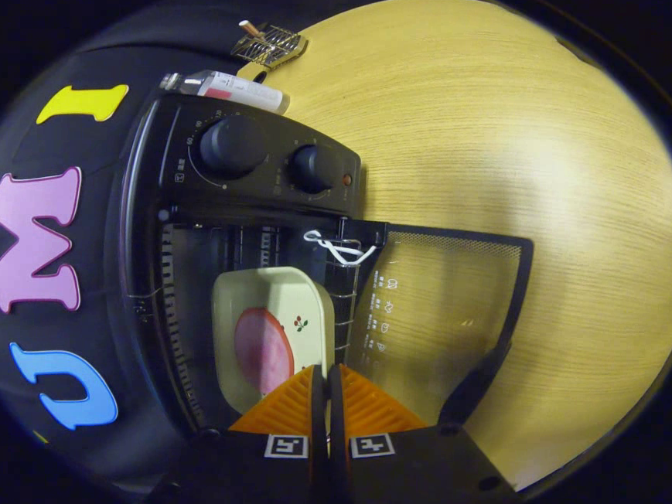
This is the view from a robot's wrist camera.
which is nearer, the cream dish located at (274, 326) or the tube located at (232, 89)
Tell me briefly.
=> The cream dish, I think.
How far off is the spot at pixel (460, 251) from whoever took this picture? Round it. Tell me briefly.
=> Somewhere near 19 centimetres.
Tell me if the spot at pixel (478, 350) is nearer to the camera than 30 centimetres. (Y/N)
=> Y
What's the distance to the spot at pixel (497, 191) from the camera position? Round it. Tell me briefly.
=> I'd say 17 centimetres.
